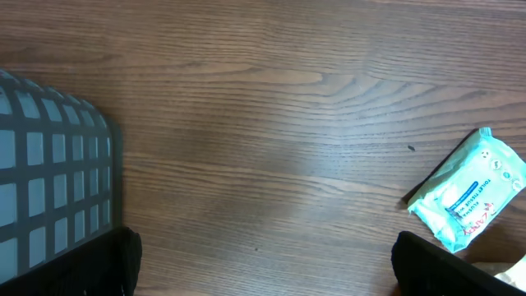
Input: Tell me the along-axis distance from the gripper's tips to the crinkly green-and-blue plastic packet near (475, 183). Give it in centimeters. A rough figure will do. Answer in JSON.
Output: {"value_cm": 17}
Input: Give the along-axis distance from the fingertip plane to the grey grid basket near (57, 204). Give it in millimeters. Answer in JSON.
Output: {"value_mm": 101}
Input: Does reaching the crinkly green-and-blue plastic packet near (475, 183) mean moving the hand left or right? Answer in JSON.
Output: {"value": "right"}
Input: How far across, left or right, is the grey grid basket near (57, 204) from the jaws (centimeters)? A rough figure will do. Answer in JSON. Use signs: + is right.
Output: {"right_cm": -17}
